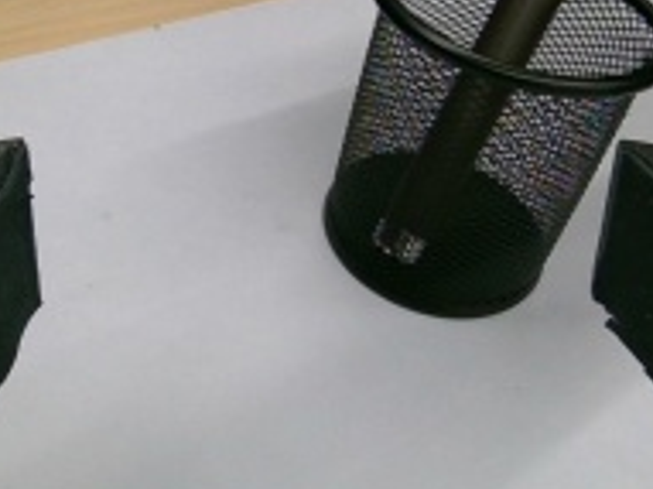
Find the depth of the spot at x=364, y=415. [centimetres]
22.7 centimeters.
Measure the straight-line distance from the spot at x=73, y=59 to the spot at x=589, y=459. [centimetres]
26.0 centimeters.
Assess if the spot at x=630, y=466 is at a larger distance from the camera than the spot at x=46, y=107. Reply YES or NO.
NO.
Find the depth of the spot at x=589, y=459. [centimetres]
23.1 centimeters.
